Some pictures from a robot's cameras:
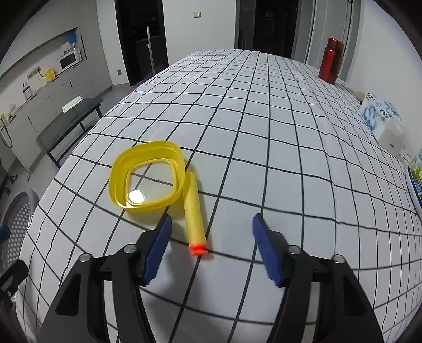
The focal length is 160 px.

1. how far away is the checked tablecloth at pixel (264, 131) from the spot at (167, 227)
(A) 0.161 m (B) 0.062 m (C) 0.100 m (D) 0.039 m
(A) 0.161 m
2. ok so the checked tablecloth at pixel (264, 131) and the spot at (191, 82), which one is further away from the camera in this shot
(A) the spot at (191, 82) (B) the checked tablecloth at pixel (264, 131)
(A) the spot at (191, 82)
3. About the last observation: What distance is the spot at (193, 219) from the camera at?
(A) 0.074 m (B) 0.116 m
(B) 0.116 m
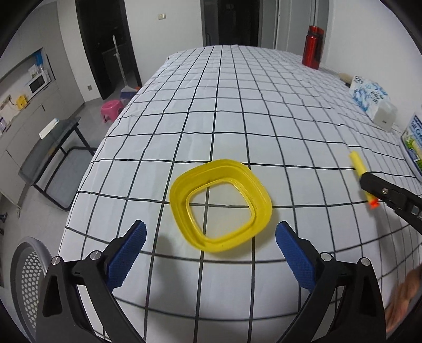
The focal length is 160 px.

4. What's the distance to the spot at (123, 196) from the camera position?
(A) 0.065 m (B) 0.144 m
(B) 0.144 m
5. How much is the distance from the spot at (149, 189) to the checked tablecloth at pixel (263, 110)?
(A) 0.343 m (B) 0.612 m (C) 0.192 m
(C) 0.192 m
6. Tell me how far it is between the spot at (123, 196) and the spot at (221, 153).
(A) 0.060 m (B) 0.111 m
(B) 0.111 m
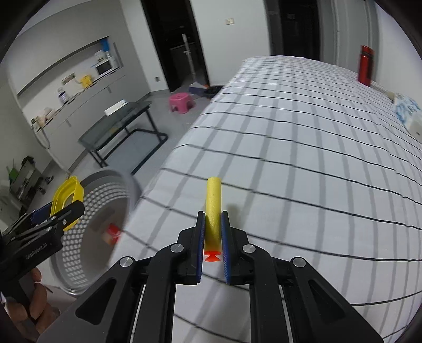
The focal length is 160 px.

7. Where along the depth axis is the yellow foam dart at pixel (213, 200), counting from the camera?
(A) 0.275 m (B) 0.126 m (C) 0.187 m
(B) 0.126 m
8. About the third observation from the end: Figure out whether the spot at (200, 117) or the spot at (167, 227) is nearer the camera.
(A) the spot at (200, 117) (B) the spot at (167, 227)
(B) the spot at (167, 227)
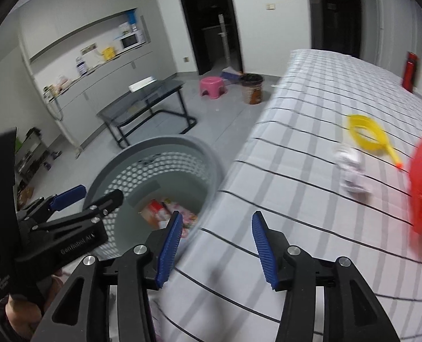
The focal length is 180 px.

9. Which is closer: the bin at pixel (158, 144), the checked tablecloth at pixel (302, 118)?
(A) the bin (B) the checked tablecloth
(B) the checked tablecloth
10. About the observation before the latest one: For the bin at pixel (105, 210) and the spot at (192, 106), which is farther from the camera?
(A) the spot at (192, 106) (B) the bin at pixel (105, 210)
(A) the spot at (192, 106)
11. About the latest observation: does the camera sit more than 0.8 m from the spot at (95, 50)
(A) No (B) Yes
(B) Yes
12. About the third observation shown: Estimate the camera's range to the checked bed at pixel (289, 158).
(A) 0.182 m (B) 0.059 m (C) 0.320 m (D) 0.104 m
(A) 0.182 m
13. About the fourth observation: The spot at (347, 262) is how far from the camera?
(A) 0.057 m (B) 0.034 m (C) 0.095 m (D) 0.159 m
(A) 0.057 m
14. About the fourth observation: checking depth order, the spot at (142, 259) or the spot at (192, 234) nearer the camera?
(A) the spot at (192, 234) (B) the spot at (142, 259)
(B) the spot at (142, 259)
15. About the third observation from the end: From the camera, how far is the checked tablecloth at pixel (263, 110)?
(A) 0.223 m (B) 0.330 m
(A) 0.223 m
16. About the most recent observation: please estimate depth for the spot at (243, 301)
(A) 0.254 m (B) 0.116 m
(B) 0.116 m
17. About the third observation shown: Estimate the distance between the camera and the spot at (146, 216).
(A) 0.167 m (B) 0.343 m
(A) 0.167 m
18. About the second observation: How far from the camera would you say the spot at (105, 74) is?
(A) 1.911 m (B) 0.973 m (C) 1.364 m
(A) 1.911 m
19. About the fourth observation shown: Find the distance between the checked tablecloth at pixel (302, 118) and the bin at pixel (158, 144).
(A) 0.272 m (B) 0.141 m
(A) 0.272 m
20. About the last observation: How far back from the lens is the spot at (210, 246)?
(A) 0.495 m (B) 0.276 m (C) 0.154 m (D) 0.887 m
(C) 0.154 m
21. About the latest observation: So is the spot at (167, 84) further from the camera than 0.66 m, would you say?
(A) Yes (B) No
(A) Yes
